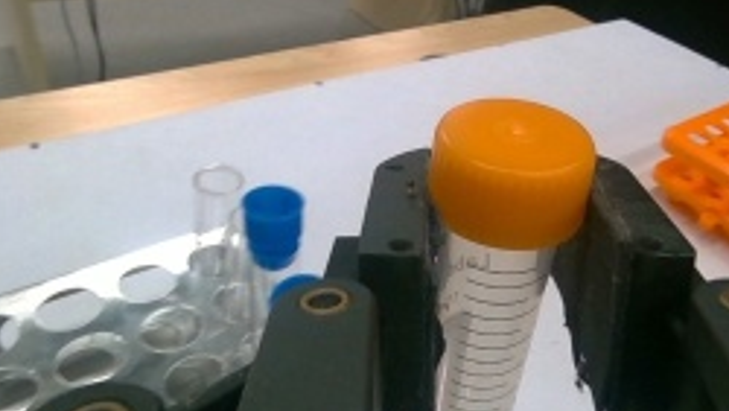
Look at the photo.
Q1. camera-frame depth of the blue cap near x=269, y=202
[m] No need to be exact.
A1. 0.17m

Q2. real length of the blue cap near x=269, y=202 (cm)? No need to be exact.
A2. 2cm

